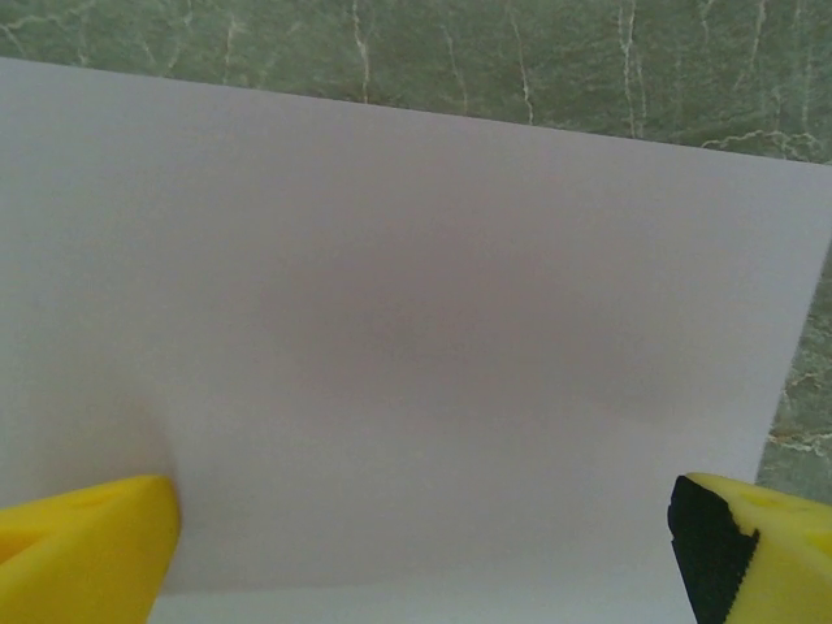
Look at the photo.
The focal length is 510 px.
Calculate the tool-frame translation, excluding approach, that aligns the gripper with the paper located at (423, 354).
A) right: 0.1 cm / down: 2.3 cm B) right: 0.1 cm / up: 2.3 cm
B
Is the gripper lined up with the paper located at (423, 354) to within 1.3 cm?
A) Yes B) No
B
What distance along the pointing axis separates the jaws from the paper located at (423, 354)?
1.4 cm.
